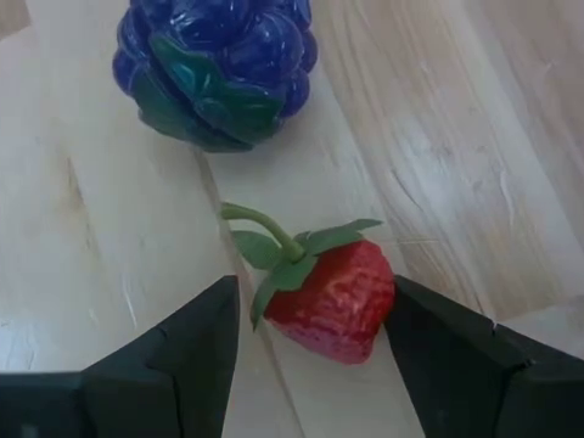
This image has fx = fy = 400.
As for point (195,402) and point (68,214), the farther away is point (68,214).
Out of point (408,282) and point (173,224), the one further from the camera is point (173,224).
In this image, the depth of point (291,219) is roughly twelve centimetres.
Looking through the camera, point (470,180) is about eleven centimetres away.
